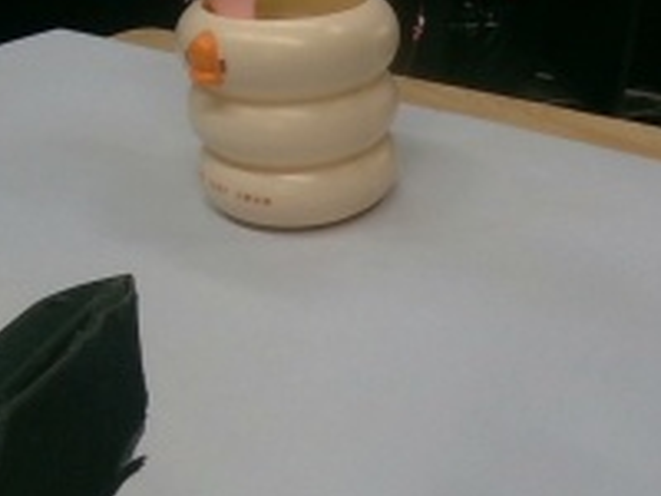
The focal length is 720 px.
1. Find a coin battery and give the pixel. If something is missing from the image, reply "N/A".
N/A
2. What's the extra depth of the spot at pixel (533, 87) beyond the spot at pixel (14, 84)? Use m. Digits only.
1.606
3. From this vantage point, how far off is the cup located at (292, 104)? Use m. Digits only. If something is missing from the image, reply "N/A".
0.317
